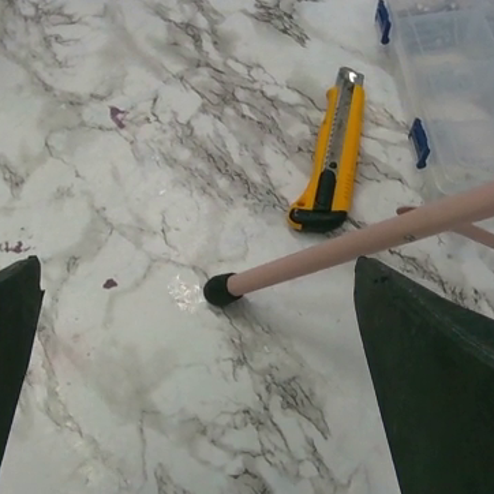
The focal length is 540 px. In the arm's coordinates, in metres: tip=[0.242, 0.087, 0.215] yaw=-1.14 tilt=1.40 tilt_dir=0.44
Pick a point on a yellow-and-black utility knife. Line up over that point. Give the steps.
Yellow-and-black utility knife: pixel (318, 212)
Going straight down, the gripper lands at: (236, 405)
Error right in the picture ≈ 0.059 m
Error up in the picture ≈ 0.119 m
Picture right, in the arm's axes = (cos(yaw), sin(yaw)) = (cos(-1.14), sin(-1.14)) = (0.418, -0.909)
Picture up, in the arm's axes = (-sin(yaw), cos(yaw)) = (0.909, 0.418)
Move = error right × picture right + error up × picture up = 0.059 × (0.418, -0.909) + 0.119 × (0.909, 0.418) = (0.133, -0.004) m
Target = tip + move = (0.242, 0.087) + (0.133, -0.004) = (0.375, 0.083) m
Length of the move = √(0.133² + (-0.004)²) = 0.133 m
Lined up before moving (within 0.02 m)? 0.133 ≥ 0.02, so no
